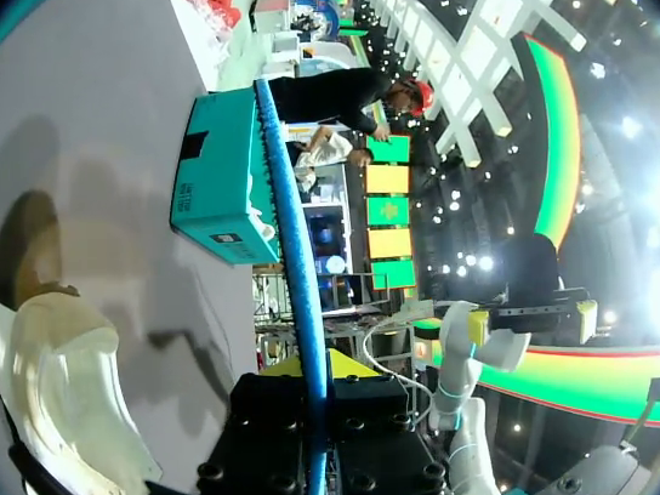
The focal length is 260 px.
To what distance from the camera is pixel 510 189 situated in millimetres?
4002

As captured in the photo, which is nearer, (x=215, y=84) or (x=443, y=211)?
(x=215, y=84)

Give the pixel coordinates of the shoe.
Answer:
[74, 392]

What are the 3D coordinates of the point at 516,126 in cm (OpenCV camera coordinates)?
(352.4, -234.5, 353.0)

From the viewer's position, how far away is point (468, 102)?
4248 mm

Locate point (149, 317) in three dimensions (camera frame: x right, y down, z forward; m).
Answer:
(-0.252, 0.095, 0.285)

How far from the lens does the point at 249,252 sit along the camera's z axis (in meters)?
0.596

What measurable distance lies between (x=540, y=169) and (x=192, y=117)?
491.2 centimetres

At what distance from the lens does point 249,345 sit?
31.32 inches

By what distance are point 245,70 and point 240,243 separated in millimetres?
3626

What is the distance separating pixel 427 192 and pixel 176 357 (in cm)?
722.7

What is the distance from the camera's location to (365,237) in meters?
6.405

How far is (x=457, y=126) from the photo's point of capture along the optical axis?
4772mm

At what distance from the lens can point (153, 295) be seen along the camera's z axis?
0.993ft

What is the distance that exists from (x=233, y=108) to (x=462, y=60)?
20.379 feet

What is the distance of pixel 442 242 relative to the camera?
6307 mm

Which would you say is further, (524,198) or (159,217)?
(524,198)

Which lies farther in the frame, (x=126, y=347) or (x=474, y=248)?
(x=474, y=248)

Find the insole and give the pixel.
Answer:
[297, 235]
